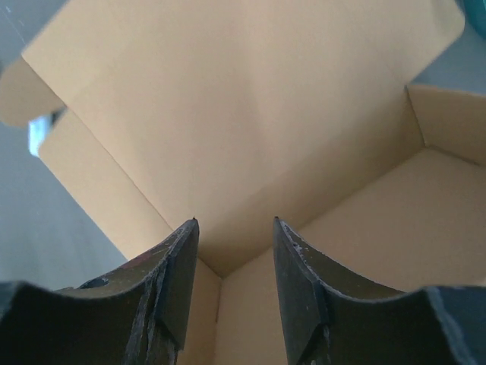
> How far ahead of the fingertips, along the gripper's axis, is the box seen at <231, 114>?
15.9 cm
